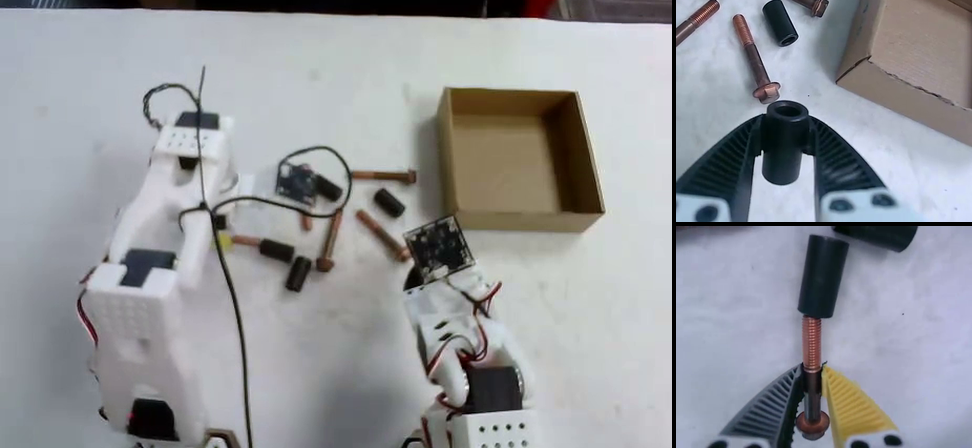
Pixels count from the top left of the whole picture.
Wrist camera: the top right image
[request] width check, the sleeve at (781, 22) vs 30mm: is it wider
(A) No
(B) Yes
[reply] (A) No
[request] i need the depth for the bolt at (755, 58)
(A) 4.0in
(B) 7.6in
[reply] (B) 7.6in
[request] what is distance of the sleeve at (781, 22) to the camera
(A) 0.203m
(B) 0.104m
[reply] (A) 0.203m
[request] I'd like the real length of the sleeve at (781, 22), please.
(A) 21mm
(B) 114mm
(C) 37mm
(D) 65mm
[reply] (C) 37mm
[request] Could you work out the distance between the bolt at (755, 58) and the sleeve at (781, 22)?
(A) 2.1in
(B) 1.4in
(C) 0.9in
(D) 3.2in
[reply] (B) 1.4in
